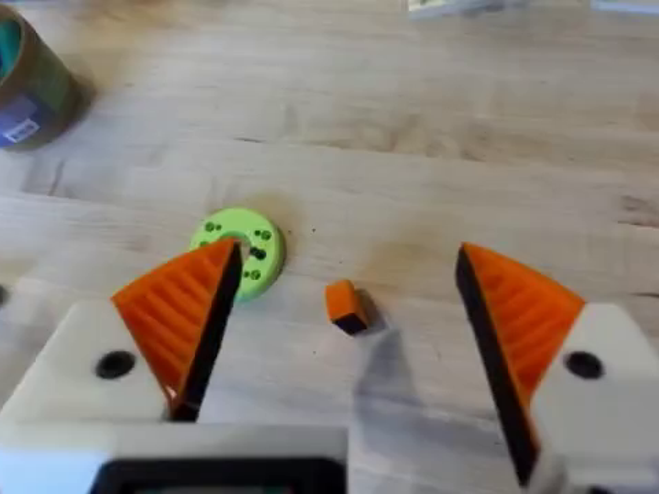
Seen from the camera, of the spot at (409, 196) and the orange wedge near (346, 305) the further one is the spot at (409, 196).
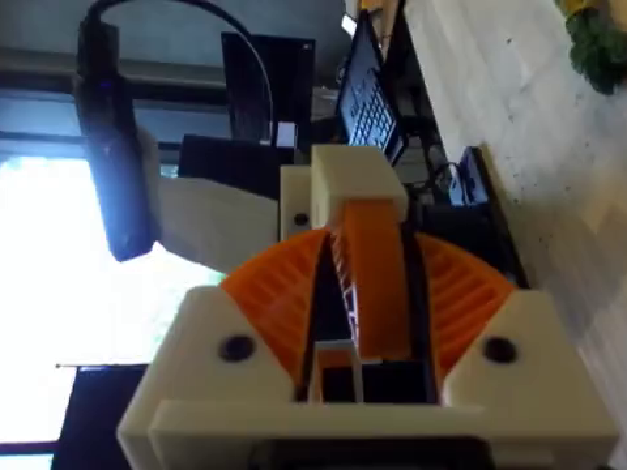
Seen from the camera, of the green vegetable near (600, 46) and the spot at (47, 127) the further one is the spot at (47, 127).
